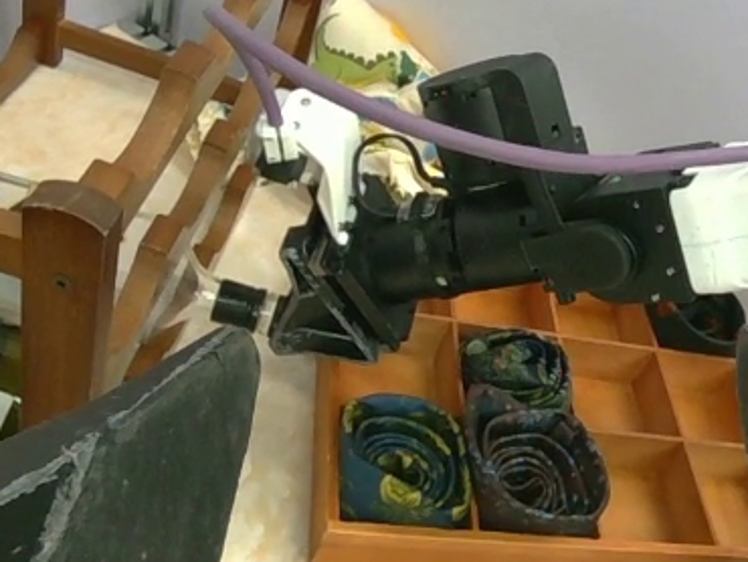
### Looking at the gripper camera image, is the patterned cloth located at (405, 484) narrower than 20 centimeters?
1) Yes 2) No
1)

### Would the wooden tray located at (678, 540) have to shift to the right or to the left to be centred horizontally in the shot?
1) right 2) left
2)

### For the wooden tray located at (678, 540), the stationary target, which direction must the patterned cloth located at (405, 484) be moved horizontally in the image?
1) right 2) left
1)

